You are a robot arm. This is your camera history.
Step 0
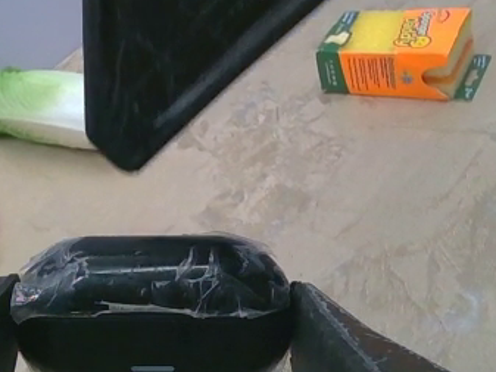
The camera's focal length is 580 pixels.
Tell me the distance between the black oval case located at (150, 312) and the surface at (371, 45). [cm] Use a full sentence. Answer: The distance of the black oval case located at (150, 312) from the surface at (371, 45) is about 44 centimetres.
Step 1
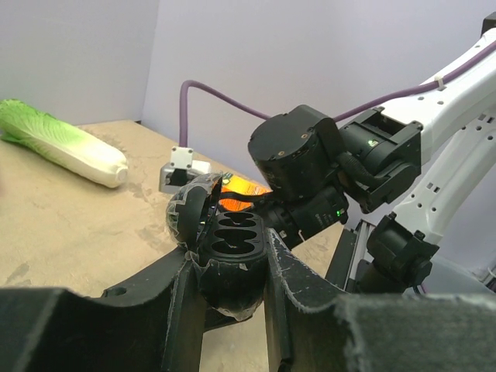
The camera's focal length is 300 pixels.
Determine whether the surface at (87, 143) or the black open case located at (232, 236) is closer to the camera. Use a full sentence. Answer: Looking at the surface at (87, 143) and the black open case located at (232, 236), the camera sits closer to the black open case located at (232, 236).
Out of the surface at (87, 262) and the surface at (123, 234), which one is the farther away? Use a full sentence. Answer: Between the surface at (87, 262) and the surface at (123, 234), the one lying at greater depth is the surface at (123, 234).
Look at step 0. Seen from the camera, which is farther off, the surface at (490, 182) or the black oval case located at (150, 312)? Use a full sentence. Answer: Of the two, the surface at (490, 182) and the black oval case located at (150, 312), the farther is the surface at (490, 182).
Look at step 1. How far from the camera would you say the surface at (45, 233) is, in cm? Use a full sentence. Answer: The surface at (45, 233) appears at a camera distance of 42 centimetres.
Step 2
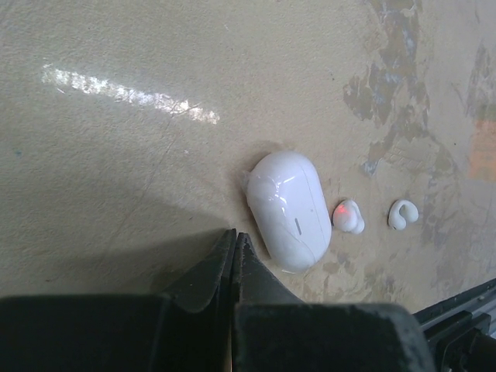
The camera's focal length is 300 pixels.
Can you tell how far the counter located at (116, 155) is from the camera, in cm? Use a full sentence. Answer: From the viewpoint of this photo, the counter located at (116, 155) is 11 centimetres away.
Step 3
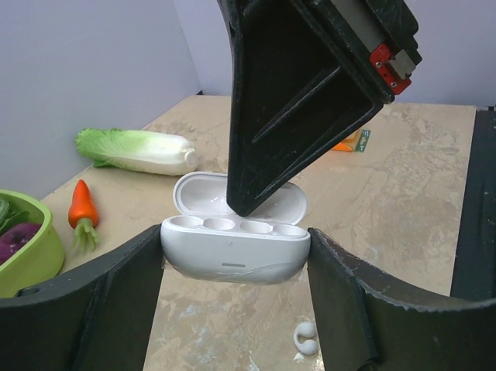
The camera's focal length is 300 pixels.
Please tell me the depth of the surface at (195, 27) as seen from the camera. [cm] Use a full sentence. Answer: Along the camera's viewing axis, the surface at (195, 27) is 80 centimetres out.
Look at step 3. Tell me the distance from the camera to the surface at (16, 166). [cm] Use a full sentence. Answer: The depth of the surface at (16, 166) is 57 centimetres.
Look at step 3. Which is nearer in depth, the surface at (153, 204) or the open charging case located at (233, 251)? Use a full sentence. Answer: Of the surface at (153, 204) and the open charging case located at (233, 251), nearest the camera position is the open charging case located at (233, 251).
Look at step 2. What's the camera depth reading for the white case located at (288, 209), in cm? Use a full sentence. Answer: Along the camera's viewing axis, the white case located at (288, 209) is 14 centimetres out.
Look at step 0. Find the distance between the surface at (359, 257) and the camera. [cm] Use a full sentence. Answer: The camera is separated from the surface at (359, 257) by 40 centimetres.
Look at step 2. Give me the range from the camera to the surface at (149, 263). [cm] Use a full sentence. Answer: The depth of the surface at (149, 263) is 13 centimetres.
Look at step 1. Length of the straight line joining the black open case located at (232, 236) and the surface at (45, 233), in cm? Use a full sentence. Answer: Taking depth into account, the black open case located at (232, 236) and the surface at (45, 233) are 41 centimetres apart.
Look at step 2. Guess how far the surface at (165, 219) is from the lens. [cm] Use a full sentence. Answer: The distance between the lens and the surface at (165, 219) is 13 centimetres.
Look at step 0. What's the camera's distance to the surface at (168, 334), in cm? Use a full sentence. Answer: The scene depth at the surface at (168, 334) is 12 centimetres.
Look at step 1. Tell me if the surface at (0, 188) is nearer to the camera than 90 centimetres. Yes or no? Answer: Yes.
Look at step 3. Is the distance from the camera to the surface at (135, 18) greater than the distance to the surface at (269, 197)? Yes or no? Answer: Yes.
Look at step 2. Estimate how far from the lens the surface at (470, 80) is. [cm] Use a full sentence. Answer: The surface at (470, 80) sits 32 centimetres from the camera.
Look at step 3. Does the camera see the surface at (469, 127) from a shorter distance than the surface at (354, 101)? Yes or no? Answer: No.
